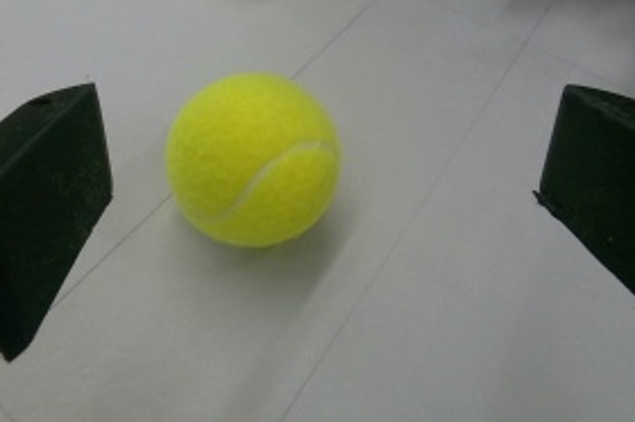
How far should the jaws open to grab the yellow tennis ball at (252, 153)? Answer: About 62 millimetres.
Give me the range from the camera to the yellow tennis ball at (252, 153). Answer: Looks like 162 millimetres.
